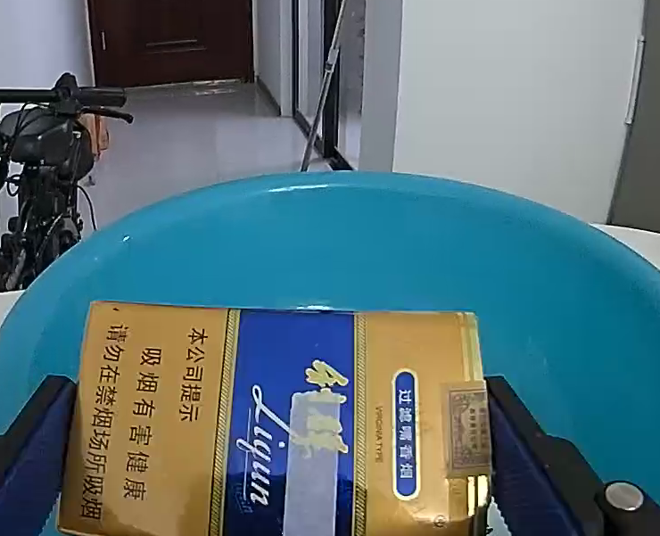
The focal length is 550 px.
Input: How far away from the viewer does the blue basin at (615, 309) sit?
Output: 11.4 inches
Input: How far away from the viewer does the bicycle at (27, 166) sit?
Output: 43.3 inches
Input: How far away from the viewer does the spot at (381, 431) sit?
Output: 4.1 inches
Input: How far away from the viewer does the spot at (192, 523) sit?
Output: 3.7 inches
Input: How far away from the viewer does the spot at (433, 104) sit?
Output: 60.6 inches
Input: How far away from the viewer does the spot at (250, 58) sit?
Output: 152.8 inches
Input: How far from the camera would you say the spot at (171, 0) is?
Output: 137.1 inches
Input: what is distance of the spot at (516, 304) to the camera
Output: 13.6 inches
